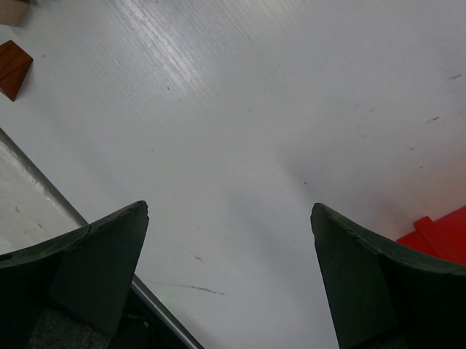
Q1. How far left or right should I steer the arm to line up with the reddish-brown block located at x=15, y=61 (centimetres)?
A1. 22.4 centimetres to the left

Q2. From where this photo was taken, how far away is the reddish-brown block located at x=15, y=61 (centimetres)?
A2. 28.9 centimetres

